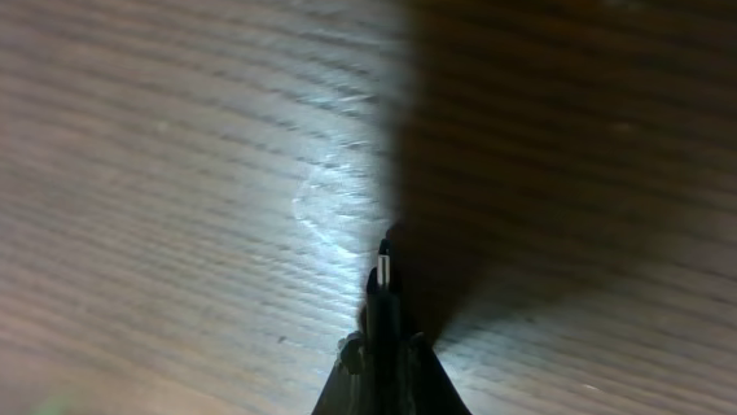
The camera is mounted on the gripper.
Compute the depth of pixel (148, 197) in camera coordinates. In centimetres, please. 9.3 cm
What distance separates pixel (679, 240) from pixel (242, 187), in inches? 3.2 in
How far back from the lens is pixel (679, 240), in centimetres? 7.0 cm
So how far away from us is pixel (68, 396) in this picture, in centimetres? 14.8 cm
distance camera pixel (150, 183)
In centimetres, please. 9.1 cm
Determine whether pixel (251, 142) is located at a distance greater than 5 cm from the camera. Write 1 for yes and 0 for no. 1
